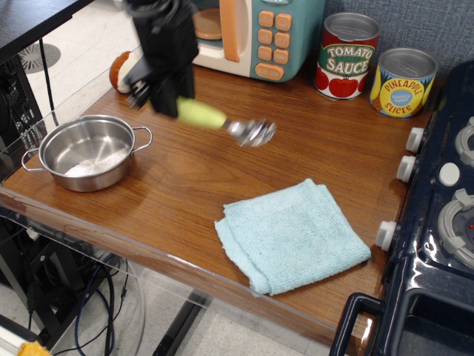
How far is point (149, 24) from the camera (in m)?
0.375
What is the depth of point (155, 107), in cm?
44.4
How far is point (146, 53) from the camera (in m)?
0.404
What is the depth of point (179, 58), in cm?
38.6
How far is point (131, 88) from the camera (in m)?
0.393
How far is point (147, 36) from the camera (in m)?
0.387
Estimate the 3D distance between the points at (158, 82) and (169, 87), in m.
0.015
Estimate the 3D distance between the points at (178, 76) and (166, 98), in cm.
4.2
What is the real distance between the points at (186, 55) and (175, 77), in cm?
6.2
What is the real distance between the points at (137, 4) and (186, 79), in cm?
9.2
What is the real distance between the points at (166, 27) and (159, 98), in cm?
8.3
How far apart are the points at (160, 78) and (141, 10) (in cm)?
6.1
